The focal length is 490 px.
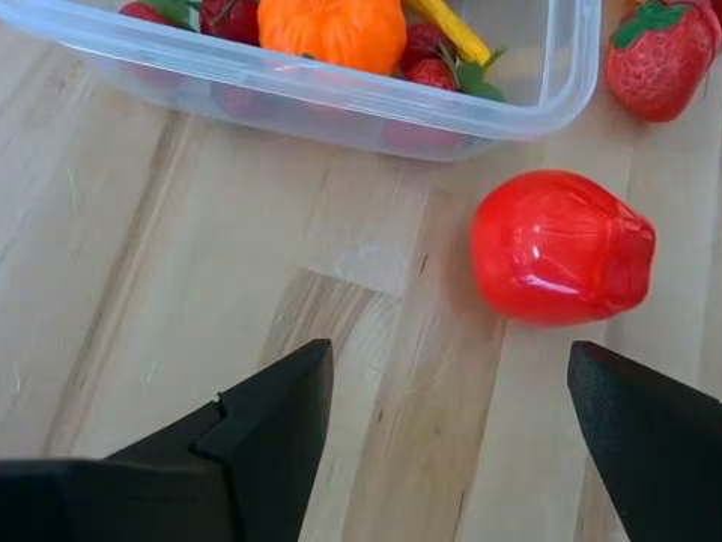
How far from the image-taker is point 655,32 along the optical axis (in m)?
0.189

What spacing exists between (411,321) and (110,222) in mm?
114

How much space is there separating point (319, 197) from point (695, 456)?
0.154 m

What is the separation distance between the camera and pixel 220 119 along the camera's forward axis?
0.193 m

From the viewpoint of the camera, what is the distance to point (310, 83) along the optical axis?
129 mm

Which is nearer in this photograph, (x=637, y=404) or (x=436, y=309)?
(x=637, y=404)

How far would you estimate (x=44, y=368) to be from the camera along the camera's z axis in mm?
170

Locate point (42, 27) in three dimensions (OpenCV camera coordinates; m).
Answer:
(-0.075, -0.058, 0.123)

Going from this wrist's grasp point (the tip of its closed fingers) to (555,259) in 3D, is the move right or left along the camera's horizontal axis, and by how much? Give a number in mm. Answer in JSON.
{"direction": "right", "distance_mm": 41}

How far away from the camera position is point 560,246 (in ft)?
0.486

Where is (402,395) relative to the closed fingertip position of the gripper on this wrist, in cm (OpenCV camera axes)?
(-0.5, 2.6, 7.4)

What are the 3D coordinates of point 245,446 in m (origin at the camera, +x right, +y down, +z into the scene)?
(-0.015, 0.023, 0.065)

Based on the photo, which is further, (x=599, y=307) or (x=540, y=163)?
(x=540, y=163)

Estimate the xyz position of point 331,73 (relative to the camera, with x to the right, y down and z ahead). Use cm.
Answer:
(-0.7, -5.2, 12.9)

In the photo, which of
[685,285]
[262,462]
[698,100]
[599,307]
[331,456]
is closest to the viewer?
[262,462]

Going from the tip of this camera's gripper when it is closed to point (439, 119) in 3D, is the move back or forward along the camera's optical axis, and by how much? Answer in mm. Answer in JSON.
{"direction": "forward", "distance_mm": 25}

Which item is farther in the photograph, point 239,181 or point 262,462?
point 239,181

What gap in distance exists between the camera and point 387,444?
0.177 metres

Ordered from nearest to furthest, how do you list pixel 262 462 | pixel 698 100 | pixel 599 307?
pixel 262 462 → pixel 599 307 → pixel 698 100

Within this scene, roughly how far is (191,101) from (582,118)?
6.57 inches

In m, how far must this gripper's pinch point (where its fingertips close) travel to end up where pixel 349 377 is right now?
0.079

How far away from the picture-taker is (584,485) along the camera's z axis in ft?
0.600

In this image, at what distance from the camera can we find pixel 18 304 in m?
0.173

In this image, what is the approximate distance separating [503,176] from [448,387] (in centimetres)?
9.2

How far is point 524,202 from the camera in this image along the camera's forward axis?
0.518ft

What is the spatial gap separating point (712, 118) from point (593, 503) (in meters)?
0.194

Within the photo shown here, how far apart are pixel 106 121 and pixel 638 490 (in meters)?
0.201
